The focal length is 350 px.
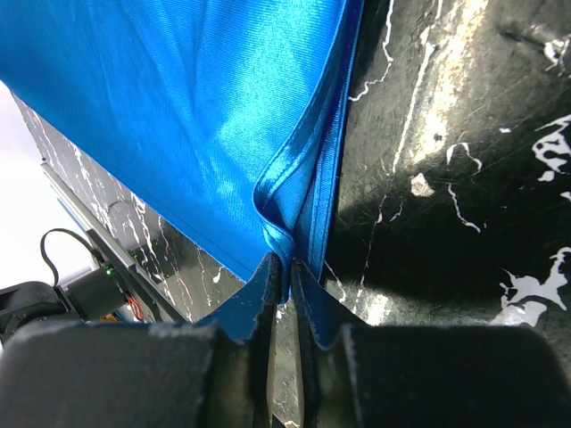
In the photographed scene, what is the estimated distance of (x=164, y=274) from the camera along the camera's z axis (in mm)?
333

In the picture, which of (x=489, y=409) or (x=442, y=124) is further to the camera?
(x=442, y=124)

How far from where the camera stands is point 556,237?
2.89 inches

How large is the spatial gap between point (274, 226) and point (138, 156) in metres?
0.128

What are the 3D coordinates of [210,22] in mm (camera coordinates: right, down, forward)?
(-27, -66, 117)

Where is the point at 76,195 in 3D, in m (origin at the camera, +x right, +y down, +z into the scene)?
(-0.305, -0.032, 0.496)

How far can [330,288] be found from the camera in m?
0.143

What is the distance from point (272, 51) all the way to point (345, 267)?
77 mm

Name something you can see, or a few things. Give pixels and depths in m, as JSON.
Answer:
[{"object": "napkin", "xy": [281, 227], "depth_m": 0.132}]

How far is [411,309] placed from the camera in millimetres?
115

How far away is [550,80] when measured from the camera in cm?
6.2

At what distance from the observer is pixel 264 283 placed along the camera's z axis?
0.357 feet

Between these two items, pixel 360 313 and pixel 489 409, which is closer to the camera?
pixel 489 409

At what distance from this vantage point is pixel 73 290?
0.444 meters

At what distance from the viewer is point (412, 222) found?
98 millimetres

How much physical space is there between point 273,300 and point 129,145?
16.1 centimetres

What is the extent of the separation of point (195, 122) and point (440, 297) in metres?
0.119

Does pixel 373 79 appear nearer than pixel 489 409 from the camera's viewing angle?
No
